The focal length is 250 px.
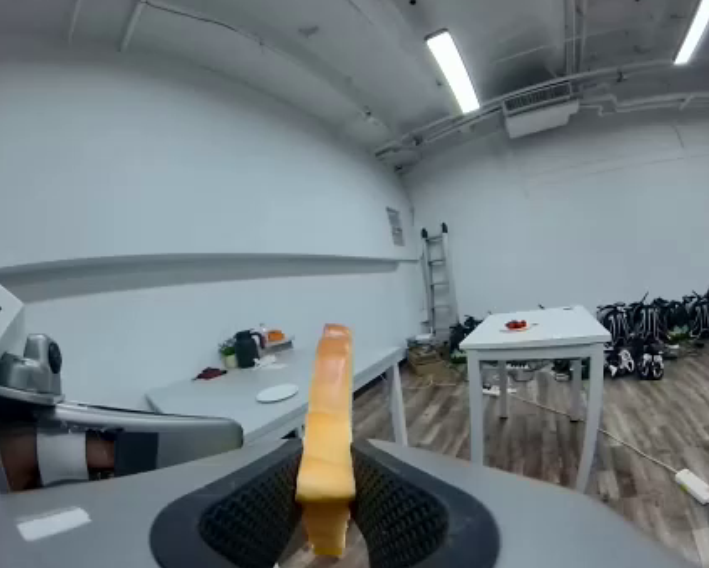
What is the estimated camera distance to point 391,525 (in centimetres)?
6.4

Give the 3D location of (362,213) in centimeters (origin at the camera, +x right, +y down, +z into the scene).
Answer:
(10.1, -80.5, 288.0)

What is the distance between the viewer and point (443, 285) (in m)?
3.826

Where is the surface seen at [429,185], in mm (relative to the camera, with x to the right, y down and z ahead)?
(1204, -1575, 3911)

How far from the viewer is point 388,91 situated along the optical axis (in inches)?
100.53

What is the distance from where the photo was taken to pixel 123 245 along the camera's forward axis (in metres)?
0.973

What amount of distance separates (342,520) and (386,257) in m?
3.089

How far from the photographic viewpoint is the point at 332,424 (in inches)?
4.14

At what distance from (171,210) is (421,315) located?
349.6 centimetres

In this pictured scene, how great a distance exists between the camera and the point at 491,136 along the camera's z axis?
3336mm

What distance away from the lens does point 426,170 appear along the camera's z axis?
3.929 meters

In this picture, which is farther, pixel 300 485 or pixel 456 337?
pixel 456 337

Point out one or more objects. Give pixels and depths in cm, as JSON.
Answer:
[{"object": "plate", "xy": [277, 392], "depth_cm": 81.0}, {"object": "bread", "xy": [329, 423], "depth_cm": 10.6}]

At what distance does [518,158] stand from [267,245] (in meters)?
3.587

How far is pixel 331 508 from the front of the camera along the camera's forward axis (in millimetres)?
81

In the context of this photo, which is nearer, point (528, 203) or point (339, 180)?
point (339, 180)

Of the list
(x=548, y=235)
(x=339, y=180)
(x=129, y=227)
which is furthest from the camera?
(x=548, y=235)

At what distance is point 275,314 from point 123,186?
128.4 cm
